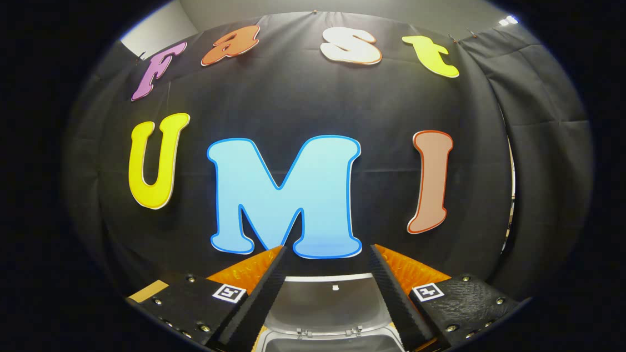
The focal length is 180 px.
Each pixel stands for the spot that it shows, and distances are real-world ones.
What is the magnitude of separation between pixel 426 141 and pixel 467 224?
344 mm

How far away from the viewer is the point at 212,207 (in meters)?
0.35

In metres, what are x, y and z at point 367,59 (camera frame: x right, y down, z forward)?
(0.141, -0.367, 0.367)

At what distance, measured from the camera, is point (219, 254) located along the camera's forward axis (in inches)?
13.75

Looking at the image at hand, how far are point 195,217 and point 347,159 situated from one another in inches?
15.24

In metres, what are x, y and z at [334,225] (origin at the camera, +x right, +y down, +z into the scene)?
(0.041, 0.111, 0.330)

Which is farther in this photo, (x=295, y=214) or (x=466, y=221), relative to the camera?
(x=466, y=221)

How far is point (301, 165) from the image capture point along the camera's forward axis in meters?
0.34

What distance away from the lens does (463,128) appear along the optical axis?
0.36 m

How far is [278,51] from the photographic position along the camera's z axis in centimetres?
36.8

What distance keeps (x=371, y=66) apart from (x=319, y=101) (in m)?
0.20

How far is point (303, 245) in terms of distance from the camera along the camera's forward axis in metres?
0.33

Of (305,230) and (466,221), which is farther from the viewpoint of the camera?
(466,221)

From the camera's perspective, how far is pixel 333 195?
33.2 centimetres

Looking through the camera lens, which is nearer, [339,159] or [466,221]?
[339,159]

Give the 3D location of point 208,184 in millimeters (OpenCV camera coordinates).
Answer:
(-239, 22, 348)

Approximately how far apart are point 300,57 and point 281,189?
38.6 centimetres

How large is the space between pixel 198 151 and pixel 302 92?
287 mm

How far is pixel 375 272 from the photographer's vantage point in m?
0.12

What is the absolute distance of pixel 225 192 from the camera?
0.34 m

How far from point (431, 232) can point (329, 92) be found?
48.7cm
